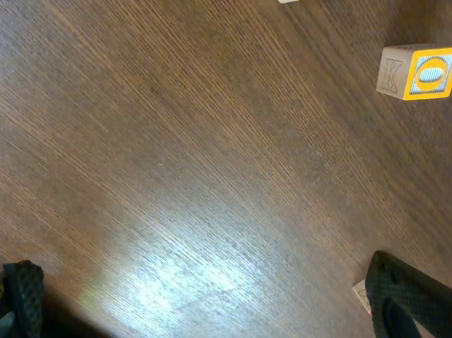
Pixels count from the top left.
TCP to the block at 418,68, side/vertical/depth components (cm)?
To get to the block at 418,68: 13.6 cm right, 4.4 cm up and 12.4 cm forward.
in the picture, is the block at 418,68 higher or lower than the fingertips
In the picture, the block at 418,68 appears higher than the fingertips.
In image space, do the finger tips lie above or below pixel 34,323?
In the image, the finger tips are above pixel 34,323.
